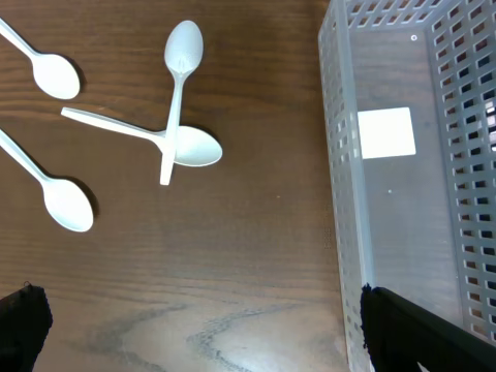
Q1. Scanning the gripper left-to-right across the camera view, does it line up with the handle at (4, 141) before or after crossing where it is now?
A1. Before.

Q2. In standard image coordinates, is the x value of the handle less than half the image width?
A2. Yes.

